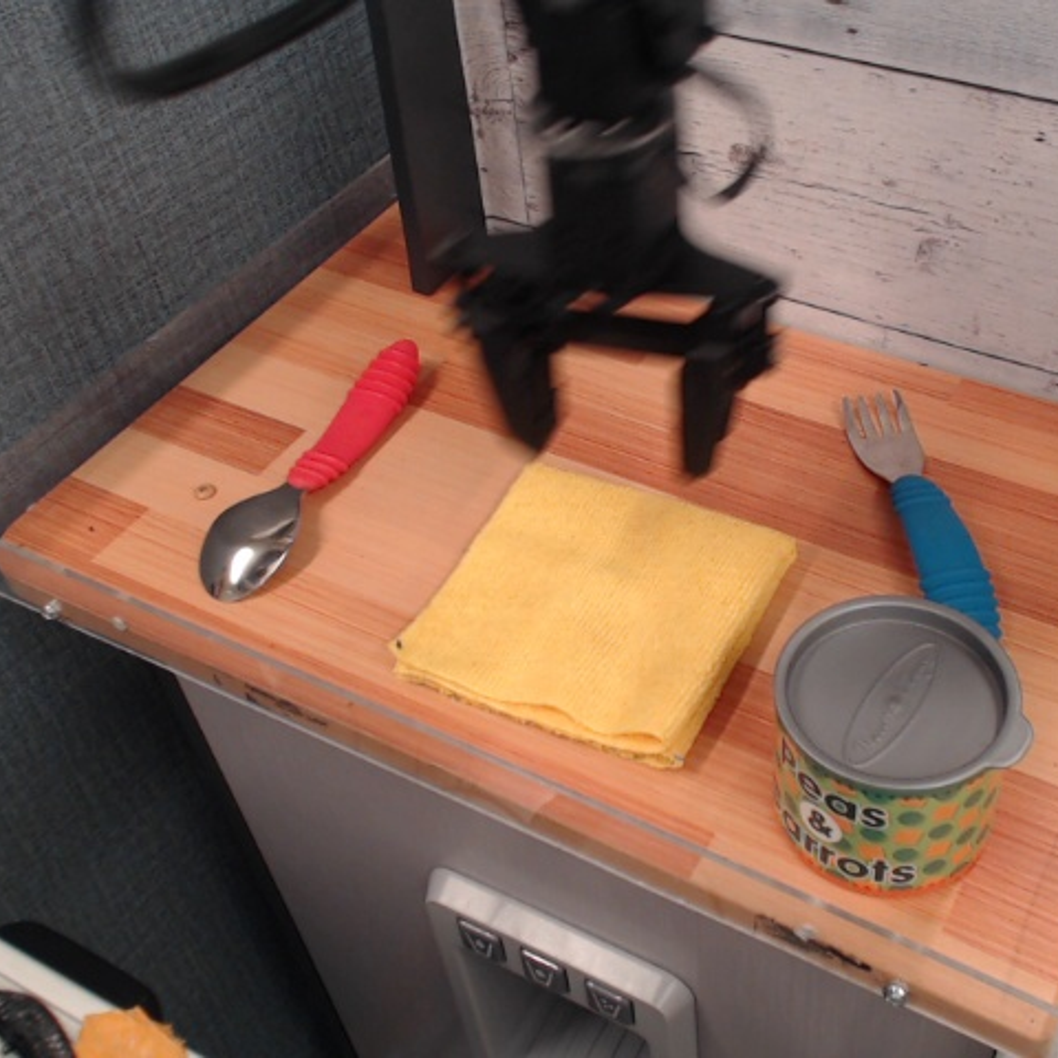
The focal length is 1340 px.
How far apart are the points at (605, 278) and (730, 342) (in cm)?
4.0
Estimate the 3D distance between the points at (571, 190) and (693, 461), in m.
0.09
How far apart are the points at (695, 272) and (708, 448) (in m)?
0.06
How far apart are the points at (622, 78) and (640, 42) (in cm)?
1.0
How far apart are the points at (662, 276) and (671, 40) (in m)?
0.07
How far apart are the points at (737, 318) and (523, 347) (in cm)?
6.8
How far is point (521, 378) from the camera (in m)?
0.41
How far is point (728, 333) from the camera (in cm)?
38.7
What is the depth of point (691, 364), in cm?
39.1
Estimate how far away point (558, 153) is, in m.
0.35
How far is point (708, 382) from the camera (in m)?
0.39
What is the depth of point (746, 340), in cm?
39.2
